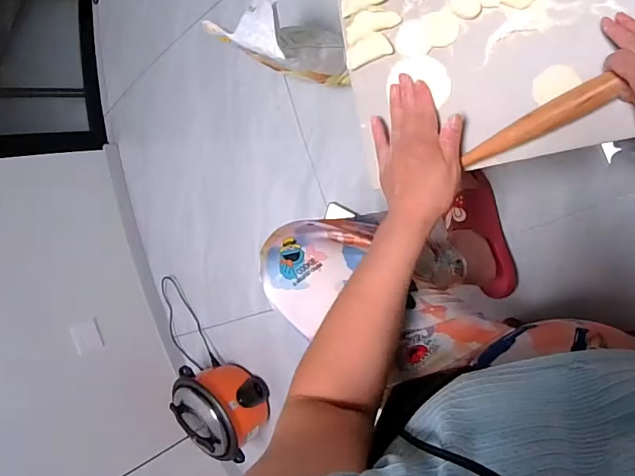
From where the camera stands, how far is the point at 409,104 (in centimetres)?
49.6

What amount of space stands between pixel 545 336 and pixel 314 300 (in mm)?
243

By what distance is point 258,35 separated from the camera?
708 millimetres

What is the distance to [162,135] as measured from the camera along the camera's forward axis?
4.457 ft

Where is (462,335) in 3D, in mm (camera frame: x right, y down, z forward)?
(164, 115, 520)

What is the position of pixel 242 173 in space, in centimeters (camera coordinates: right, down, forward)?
(-19.1, -15.5, 116.7)

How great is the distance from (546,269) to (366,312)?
518 mm

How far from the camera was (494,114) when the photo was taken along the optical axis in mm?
466

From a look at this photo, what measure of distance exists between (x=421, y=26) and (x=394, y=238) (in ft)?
0.809

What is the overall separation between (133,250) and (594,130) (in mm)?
1434

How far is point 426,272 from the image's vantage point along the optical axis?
61.2cm

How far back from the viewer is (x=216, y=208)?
1.262 meters

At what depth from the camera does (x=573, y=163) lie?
731mm

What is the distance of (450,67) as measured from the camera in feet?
1.570

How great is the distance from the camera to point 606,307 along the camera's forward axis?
728 mm

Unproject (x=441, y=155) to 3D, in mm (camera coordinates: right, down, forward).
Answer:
(123, -82, 451)
